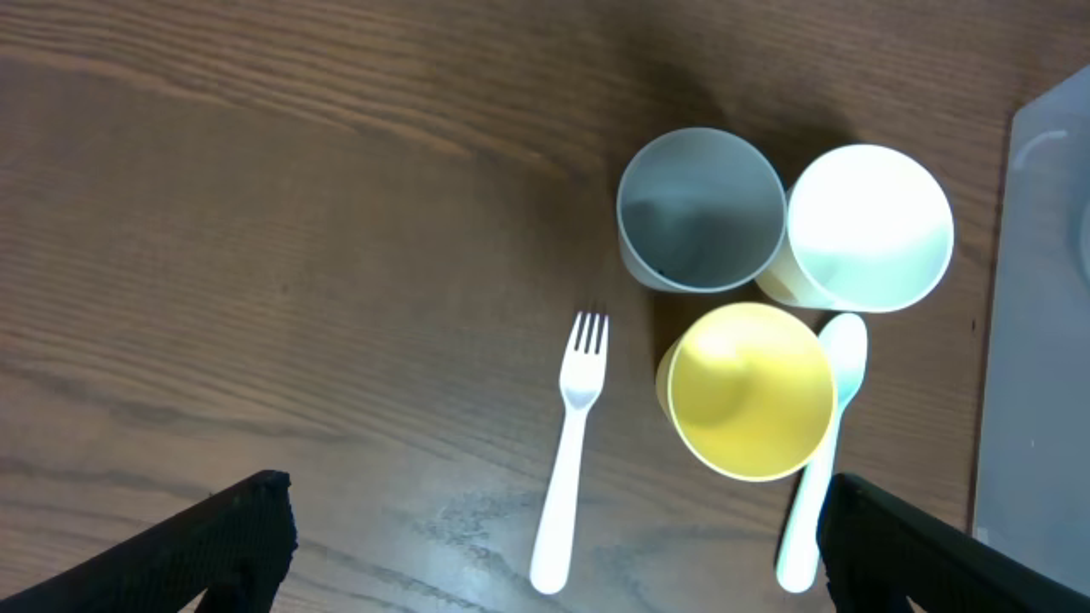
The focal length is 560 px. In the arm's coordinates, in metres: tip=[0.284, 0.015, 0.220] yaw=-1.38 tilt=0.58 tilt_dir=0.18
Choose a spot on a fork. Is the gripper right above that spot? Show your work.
Fork: pixel (585, 356)
Where the gripper would land: (545, 412)
Error right in the image ≈ 0.023 m
Error up in the image ≈ 0.032 m
Image right, in the arm's axes = (cos(yaw), sin(yaw)) = (cos(-1.38), sin(-1.38)) = (0.190, -0.982)
Image up, in the arm's axes = (-sin(yaw), cos(yaw)) = (0.982, 0.190)
Move = error right × image right + error up × image up = 0.023 × (0.190, -0.982) + 0.032 × (0.982, 0.190) = (0.036, -0.017) m
New position = tip + move = (0.284, 0.015) + (0.036, -0.017) = (0.320, -0.002) m
Distance to move = √(0.036² + (-0.017)²) = 0.040 m
Lined up (within 0.02 m)? 0.040 ≥ 0.02, so no
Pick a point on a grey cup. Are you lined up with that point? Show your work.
Grey cup: pixel (702, 203)
Where the gripper would land: (545, 412)
Error right in the image ≈ 0.088 m
Error up in the image ≈ 0.119 m
Image right, in the arm's axes = (cos(yaw), sin(yaw)) = (cos(-1.38), sin(-1.38)) = (0.190, -0.982)
Image up, in the arm's axes = (-sin(yaw), cos(yaw)) = (0.982, 0.190)
Move = error right × image right + error up × image up = 0.088 × (0.190, -0.982) + 0.119 × (0.982, 0.190) = (0.134, -0.064) m
New position = tip + move = (0.284, 0.015) + (0.134, -0.064) = (0.418, -0.049) m
Distance to move = √(0.134² + (-0.064)²) = 0.148 m
Lined up (within 0.02 m)? 0.148 ≥ 0.02, so no
